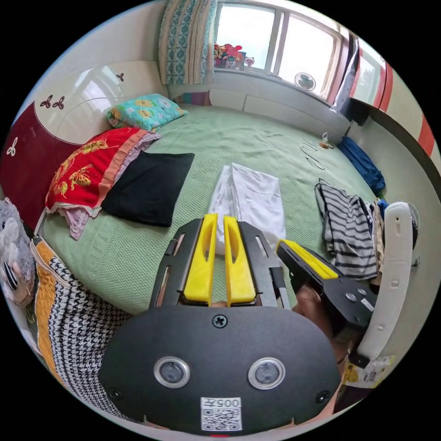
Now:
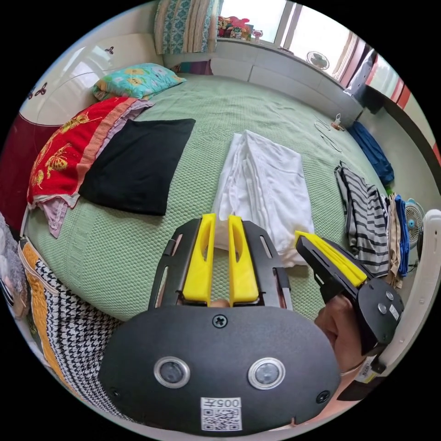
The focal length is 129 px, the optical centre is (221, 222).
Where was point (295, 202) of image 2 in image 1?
[268, 216]
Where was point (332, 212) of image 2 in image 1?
[308, 224]
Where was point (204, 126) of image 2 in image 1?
[201, 159]
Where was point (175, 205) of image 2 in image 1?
[178, 219]
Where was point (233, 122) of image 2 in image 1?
[224, 155]
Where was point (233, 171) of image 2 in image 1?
[220, 195]
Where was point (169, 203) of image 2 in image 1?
[174, 218]
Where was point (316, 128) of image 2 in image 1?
[302, 150]
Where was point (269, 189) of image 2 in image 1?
[246, 208]
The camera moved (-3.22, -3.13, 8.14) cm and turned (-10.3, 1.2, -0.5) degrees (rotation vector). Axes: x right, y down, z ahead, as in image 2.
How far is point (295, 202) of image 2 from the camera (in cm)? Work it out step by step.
Match in image 1: (268, 216)
Lens distortion: too large to triangulate
Depth by eye ≈ 23.3 cm
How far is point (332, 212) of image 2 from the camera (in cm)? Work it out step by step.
Match in image 1: (308, 224)
Lens distortion: too large to triangulate
Depth by eye ≈ 26.8 cm
